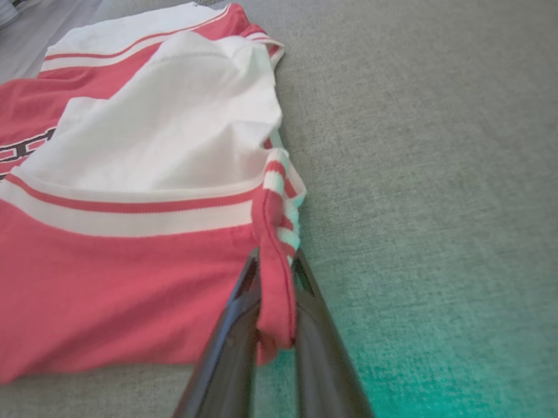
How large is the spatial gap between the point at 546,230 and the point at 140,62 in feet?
0.765

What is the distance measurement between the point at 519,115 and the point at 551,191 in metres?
0.038

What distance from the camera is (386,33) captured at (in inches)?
6.65

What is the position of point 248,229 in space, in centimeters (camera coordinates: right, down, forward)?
(-1.1, 0.8, 10.3)

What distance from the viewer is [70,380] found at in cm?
9.4

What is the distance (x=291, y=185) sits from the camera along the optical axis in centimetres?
11.0

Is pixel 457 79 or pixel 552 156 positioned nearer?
pixel 552 156

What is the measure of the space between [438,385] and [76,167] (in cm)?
16.2

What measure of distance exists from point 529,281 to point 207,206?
0.359 feet

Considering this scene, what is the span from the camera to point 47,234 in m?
0.115

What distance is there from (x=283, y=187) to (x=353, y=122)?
51 mm

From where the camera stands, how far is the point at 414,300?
88mm

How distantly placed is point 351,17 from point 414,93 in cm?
8.7

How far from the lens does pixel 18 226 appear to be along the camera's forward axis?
121 mm

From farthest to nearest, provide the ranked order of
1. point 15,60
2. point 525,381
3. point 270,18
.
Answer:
1. point 15,60
2. point 270,18
3. point 525,381

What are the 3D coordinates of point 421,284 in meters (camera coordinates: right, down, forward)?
(0.045, 0.024, 0.090)

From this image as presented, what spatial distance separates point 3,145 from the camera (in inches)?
7.07

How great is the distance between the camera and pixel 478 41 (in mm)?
150

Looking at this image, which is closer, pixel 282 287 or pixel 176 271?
pixel 282 287

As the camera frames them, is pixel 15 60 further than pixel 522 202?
Yes

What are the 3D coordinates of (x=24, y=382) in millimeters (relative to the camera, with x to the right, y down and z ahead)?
(-97, 66, 97)

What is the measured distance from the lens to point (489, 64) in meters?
0.139

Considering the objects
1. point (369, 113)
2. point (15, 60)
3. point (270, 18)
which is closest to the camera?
point (369, 113)
